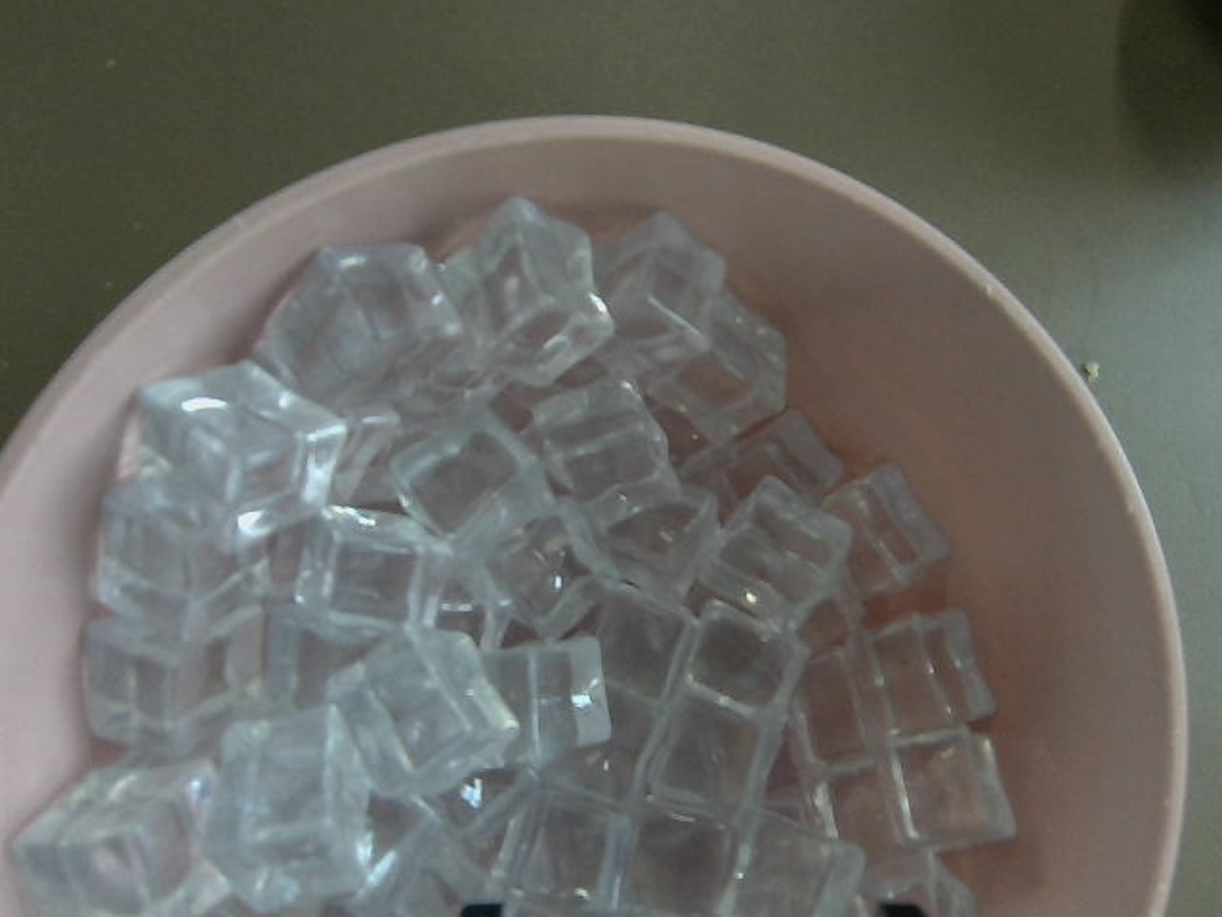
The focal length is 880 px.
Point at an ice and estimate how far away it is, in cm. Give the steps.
Location: (256, 447)
Opposite edges: (178, 378), (312, 509)
Apparent size = sqrt((312 - 178)**2 + (509 - 378)**2) = 187 px
True size ~ 3.1 cm
Distance from the camera = focal length * true size / apparent size = 880 * 3.1 / 187 = 14.6 cm
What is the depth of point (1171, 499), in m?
0.272
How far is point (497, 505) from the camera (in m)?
0.176
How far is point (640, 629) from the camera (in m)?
0.193
